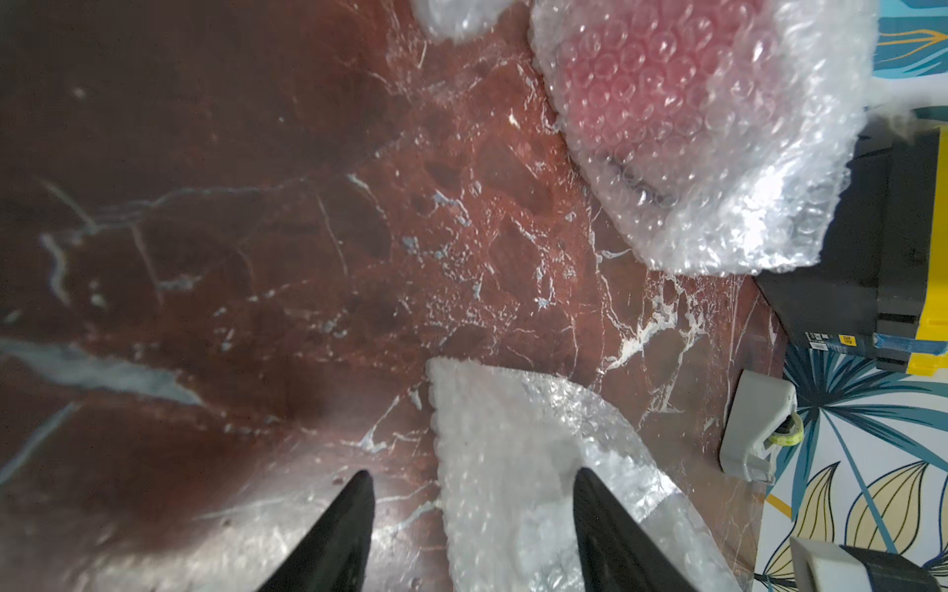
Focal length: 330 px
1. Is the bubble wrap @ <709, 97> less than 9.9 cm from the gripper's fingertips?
No.
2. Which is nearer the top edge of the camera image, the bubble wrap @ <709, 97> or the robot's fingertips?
The bubble wrap @ <709, 97>.
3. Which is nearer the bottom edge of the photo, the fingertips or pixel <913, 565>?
Pixel <913, 565>.
